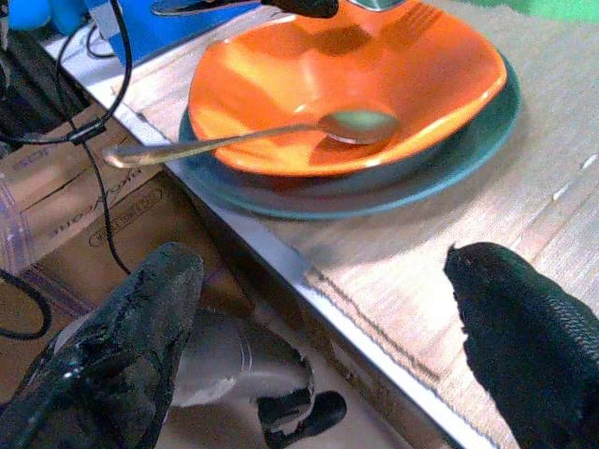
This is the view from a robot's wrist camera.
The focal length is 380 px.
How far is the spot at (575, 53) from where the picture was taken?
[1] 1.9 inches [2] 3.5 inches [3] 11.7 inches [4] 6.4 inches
3

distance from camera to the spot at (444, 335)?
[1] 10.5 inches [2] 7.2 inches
2

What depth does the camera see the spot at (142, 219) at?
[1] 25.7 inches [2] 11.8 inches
1

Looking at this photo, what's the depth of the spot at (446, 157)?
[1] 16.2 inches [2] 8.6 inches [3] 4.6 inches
2

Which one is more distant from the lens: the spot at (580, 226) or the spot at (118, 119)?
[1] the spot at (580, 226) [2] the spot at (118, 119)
2

